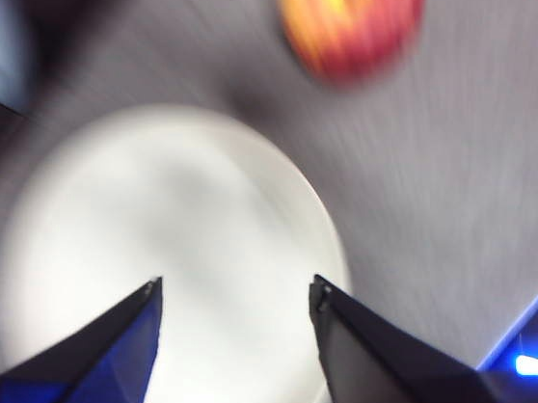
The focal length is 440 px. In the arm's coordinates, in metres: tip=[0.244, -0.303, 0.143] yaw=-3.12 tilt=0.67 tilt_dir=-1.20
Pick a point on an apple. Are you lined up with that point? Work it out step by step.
Apple: at (350, 14)
Going straight down, the gripper lands at: (296, 304)
Gap right in the picture ≈ 0.041 m
Gap up in the picture ≈ 0.129 m
Picture right, in the arm's axes = (cos(yaw), sin(yaw)) = (cos(-3.12), sin(-3.12)) = (-1.000, -0.022)
Picture up, in the arm's axes = (-sin(yaw), cos(yaw)) = (0.022, -1.000)
Move = gap right × picture right + gap up × picture up = 0.041 × (-1.000, -0.022) + 0.129 × (0.022, -1.000) = (-0.038, -0.130) m
Goal = tip + move = (0.244, -0.303) + (-0.038, -0.130) = (0.206, -0.433) m
Distance to move = √((-0.038)² + (-0.130)²) = 0.135 m
Lined up (within 0.02 m)? 0.135 ≥ 0.02, so no
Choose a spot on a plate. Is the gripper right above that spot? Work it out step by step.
Plate: at (173, 259)
Going straight down, the gripper lands at: (296, 304)
Gap right in the picture ≈ -0.076 m
Gap up in the picture ≈ 0.029 m
Picture right, in the arm's axes = (cos(yaw), sin(yaw)) = (cos(-3.12), sin(-3.12)) = (-1.000, -0.022)
Picture up, in the arm's axes = (-sin(yaw), cos(yaw)) = (0.022, -1.000)
Move = gap right × picture right + gap up × picture up = -0.076 × (-1.000, -0.022) + 0.029 × (0.022, -1.000) = (0.077, -0.027) m
Goal = tip + move = (0.244, -0.303) + (0.077, -0.027) = (0.321, -0.330) m
Distance to move = √(0.077² + (-0.027)²) = 0.082 m
Lined up (within 0.02 m)? 0.082 ≥ 0.02, so no
